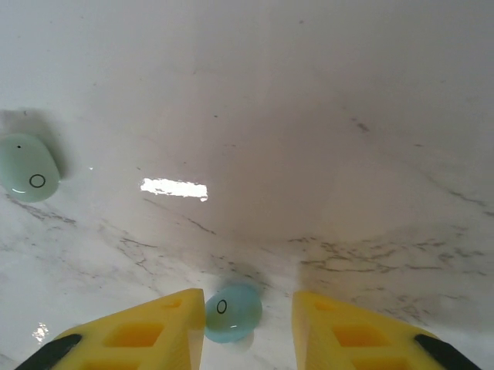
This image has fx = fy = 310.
What's the left-right separation from the fingertips to the pale blue earbud located at (231, 312)?
Answer:
Maybe 0.5 cm left.
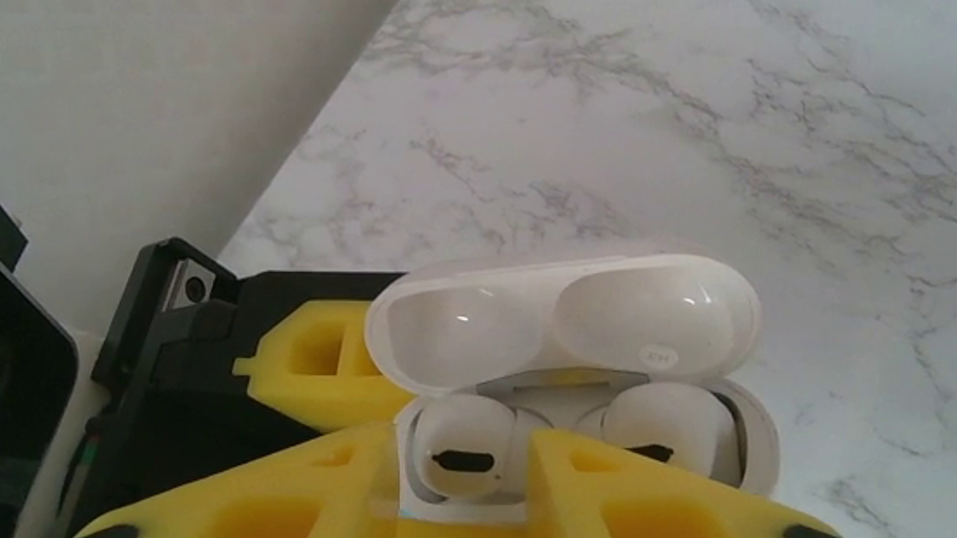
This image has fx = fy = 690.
What's the left-right separation from the fingertips to the white charging case located at (758, 447)?
Answer:
Maybe 4.1 cm right.
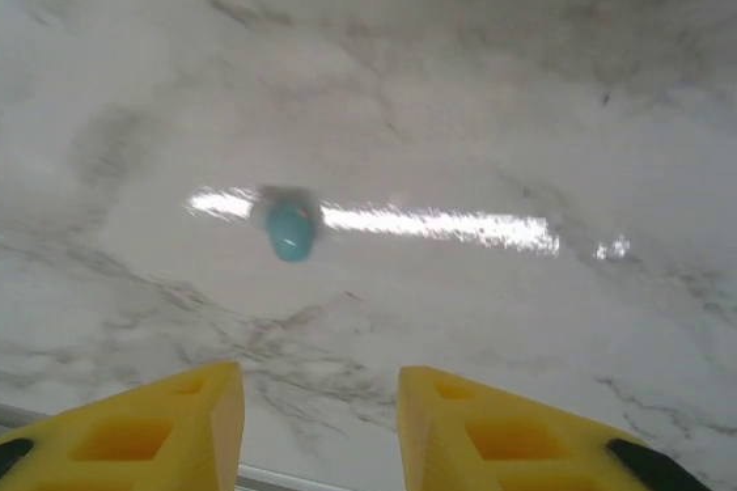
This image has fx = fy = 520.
What's the left-right separation from the fingertips to the loose teal earbud located at (288, 228)?
Answer:
Maybe 1.2 cm left.
